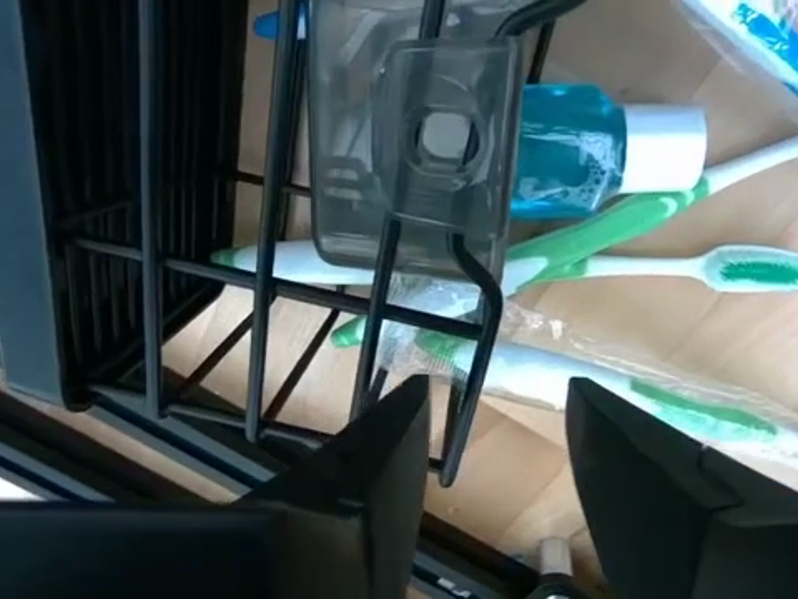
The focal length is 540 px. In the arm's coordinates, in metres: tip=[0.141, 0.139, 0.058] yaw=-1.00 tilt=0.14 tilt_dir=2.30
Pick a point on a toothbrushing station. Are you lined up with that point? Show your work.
Toothbrushing station: pixel (128, 217)
Going straight down, the gripper lands at: (497, 395)
Gap right in the picture ≈ -0.083 m
Gap up in the picture ≈ 0.033 m
Picture right, in the arm's axes = (cos(yaw), sin(yaw)) = (cos(-1.00), sin(-1.00)) = (0.540, -0.841)
Picture up, in the arm's axes = (-sin(yaw), cos(yaw)) = (0.841, 0.540)
Move = gap right * picture right + gap up * picture up = -0.083 * (0.540, -0.841) + 0.033 * (0.841, 0.540) = (-0.017, 0.088) m
Target = tip + move = (0.141, 0.139) + (-0.017, 0.088) = (0.124, 0.227) m
Length of the move = sqrt((-0.017)^2 + 0.088^2) = 0.090 m
Lined up (within 0.02 m)? 0.090 >= 0.02, so no
